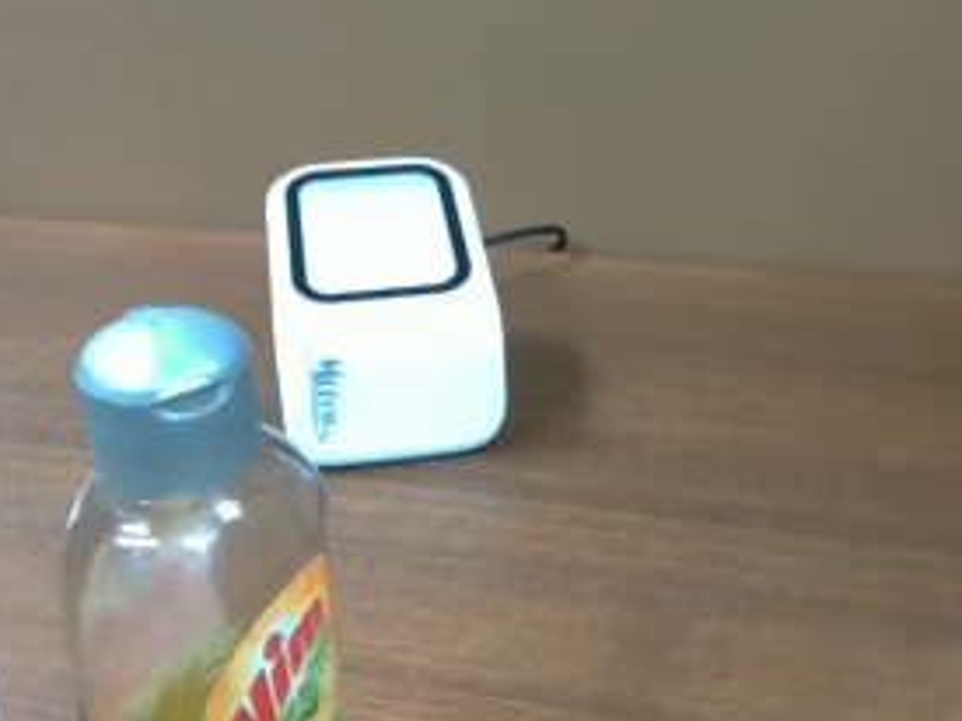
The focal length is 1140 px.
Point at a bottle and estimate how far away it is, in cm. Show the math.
Location: (204, 617)
Edge pixels: (72, 634), (329, 604)
Span in the image = sqrt((329 - 72)**2 + (634 - 604)**2) = 259 px
Actual span ~ 4.8 cm
Distance = focal length * actual span / span in the image = 1140 * 4.8 / 259 = 21.1 cm
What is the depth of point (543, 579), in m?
0.393
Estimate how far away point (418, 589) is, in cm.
38.8
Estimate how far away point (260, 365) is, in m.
0.526
